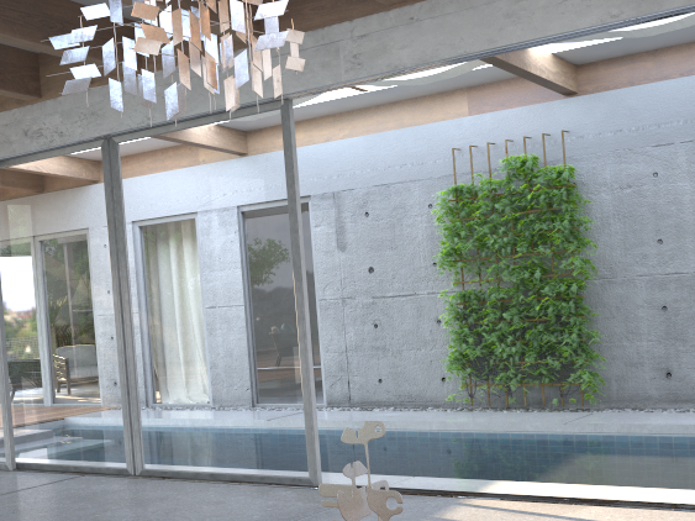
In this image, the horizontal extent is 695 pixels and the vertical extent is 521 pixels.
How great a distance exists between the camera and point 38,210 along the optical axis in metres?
9.27

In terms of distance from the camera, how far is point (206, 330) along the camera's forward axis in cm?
821

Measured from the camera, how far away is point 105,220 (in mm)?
8809

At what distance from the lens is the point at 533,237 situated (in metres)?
11.0

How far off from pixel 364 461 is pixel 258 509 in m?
2.20

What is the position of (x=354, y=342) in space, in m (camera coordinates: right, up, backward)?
(0.08, -0.93, -12.44)

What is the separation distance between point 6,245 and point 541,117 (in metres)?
5.34

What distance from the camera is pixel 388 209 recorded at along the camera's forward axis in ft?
39.9

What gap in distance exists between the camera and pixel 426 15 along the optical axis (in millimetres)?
6909

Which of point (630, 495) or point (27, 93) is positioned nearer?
point (630, 495)

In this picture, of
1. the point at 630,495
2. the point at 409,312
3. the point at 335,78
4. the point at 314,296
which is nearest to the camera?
the point at 630,495

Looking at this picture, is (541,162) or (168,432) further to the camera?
(541,162)

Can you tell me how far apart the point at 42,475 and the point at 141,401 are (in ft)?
3.95

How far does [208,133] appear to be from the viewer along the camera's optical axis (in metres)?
8.16

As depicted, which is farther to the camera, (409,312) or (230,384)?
(409,312)

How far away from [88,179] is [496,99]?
459 cm

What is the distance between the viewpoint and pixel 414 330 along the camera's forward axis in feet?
39.4

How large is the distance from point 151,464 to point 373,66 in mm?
3647

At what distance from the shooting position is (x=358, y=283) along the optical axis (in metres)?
12.4

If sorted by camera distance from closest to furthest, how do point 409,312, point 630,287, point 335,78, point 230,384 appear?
point 335,78 < point 230,384 < point 630,287 < point 409,312

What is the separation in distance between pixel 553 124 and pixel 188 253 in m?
4.45

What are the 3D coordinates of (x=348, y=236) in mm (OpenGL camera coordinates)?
(9, 270, -12466)

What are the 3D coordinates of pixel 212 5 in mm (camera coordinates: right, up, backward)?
(-402, 759, -3281)
